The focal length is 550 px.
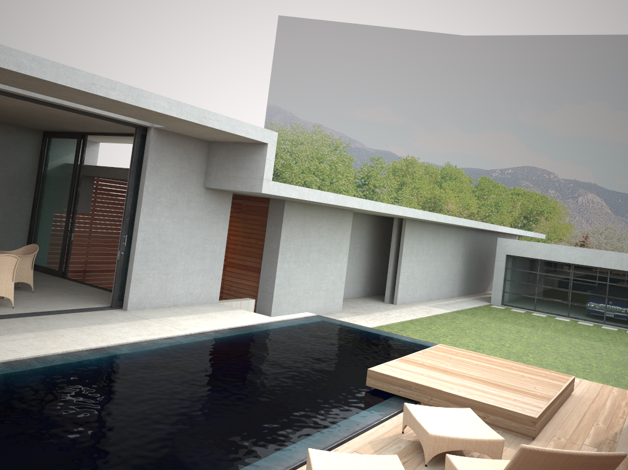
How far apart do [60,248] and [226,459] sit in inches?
364

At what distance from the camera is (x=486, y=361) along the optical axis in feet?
26.9

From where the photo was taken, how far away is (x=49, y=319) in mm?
8525

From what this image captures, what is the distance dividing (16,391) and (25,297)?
478 centimetres

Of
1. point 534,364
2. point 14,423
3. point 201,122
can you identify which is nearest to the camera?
point 14,423

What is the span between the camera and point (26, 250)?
10.4 m

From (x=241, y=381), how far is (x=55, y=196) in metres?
8.13

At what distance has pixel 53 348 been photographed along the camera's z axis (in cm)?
706

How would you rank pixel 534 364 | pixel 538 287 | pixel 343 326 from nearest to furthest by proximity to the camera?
pixel 343 326
pixel 534 364
pixel 538 287

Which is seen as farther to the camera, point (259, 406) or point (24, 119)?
point (24, 119)

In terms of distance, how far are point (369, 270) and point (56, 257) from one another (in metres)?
11.1

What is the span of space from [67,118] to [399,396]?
7575 mm

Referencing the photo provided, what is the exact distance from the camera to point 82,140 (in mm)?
12227

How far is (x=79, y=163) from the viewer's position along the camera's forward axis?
1220 cm

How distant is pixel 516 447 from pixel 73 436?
4147mm

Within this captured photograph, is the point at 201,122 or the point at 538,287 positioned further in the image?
the point at 538,287

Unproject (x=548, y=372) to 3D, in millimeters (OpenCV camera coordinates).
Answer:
(3334, 1948, 8026)

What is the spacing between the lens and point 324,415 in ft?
19.5

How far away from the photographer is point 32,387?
5.71 m

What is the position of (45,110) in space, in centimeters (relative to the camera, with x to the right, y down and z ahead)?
(-457, -211, 924)

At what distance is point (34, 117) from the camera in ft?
34.2

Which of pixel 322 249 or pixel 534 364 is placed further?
pixel 322 249

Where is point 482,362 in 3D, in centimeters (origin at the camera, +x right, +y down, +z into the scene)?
(244, 183, 814)
